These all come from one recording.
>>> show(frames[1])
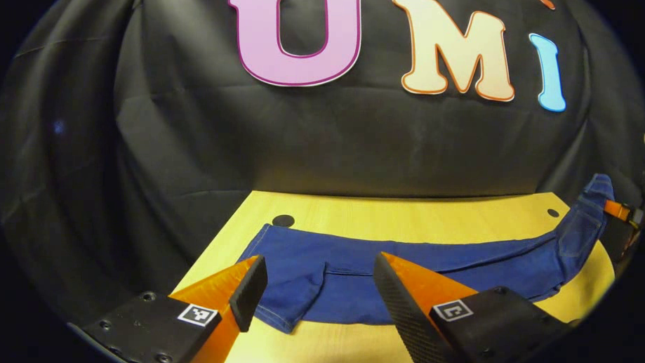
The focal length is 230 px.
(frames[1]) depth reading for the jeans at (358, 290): 32.7 cm.
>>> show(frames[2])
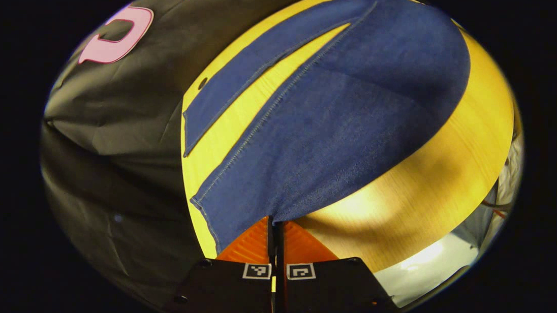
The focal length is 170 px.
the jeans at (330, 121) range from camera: 15.8 cm.
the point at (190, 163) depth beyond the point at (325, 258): 24.2 cm.
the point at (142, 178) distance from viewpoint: 53.3 cm.
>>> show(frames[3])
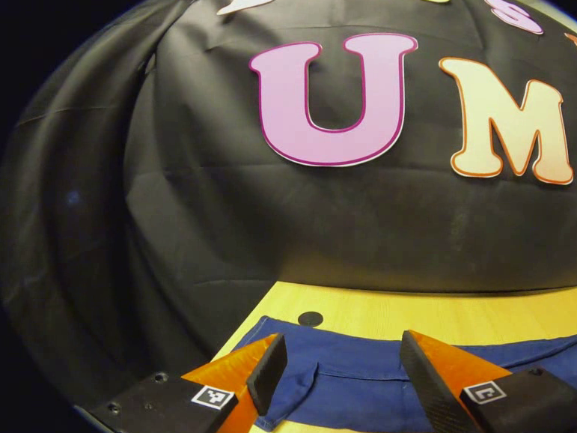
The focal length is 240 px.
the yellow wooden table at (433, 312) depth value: 39.4 cm.
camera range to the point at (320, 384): 27.8 cm.
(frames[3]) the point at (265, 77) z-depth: 38.9 cm.
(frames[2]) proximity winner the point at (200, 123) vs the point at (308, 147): The point at (308, 147).
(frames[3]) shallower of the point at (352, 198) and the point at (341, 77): The point at (341, 77).
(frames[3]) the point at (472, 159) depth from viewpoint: 31.4 cm.
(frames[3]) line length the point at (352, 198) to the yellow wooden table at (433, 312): 32.3 cm.
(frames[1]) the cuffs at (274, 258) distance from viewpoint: 40.9 cm.
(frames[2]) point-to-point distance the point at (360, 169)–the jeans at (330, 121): 6.3 cm.
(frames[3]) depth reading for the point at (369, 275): 49.8 cm.
